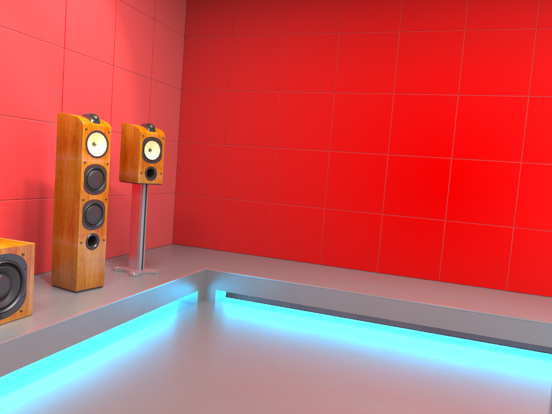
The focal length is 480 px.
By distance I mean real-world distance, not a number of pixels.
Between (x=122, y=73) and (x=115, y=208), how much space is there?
1.07m

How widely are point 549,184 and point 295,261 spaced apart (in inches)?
83.3

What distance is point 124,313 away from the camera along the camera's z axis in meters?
2.78

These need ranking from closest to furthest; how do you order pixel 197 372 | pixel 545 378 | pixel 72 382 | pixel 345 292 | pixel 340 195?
pixel 72 382 < pixel 197 372 < pixel 545 378 < pixel 345 292 < pixel 340 195

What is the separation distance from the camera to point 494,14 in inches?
144

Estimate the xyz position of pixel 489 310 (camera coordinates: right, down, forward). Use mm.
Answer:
(1387, 672, 3110)

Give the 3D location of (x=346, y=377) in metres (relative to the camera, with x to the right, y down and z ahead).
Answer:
(0.37, 0.89, 2.51)

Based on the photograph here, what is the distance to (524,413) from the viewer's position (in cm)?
226

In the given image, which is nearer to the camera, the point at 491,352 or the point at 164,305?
the point at 491,352

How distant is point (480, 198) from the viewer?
3752 millimetres

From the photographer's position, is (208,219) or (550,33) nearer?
(550,33)

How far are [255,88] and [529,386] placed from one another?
10.2 ft

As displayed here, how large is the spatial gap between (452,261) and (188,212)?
7.98 feet

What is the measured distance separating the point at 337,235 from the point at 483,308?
4.49ft

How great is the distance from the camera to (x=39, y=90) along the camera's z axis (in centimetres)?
302

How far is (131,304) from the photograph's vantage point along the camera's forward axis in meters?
2.84

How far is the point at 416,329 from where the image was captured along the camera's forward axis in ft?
11.1

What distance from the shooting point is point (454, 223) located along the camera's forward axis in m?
3.83

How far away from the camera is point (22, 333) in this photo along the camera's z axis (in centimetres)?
210

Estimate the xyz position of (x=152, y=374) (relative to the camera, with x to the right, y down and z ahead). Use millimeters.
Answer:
(-614, 830, 2371)

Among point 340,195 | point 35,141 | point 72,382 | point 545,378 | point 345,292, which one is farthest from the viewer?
point 340,195

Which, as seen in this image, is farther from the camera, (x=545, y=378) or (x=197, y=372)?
(x=545, y=378)

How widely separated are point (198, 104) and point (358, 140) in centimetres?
157
